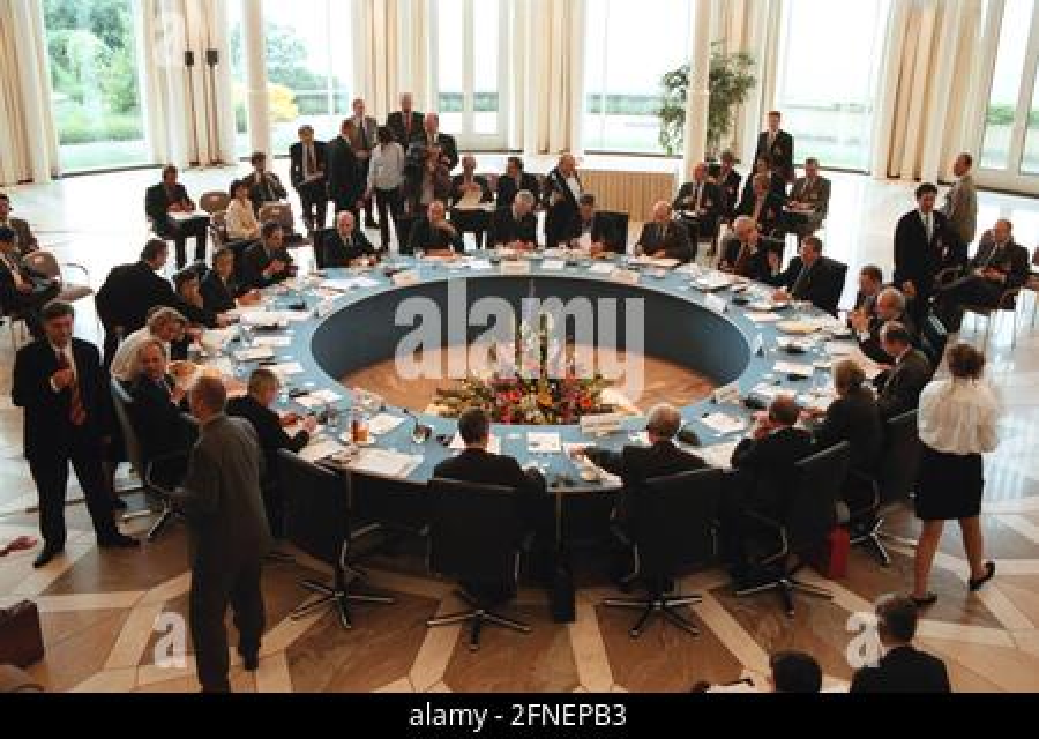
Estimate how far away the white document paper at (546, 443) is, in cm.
571.1
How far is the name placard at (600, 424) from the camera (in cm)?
586.3
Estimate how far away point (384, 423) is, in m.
5.922
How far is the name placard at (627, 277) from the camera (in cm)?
914.1
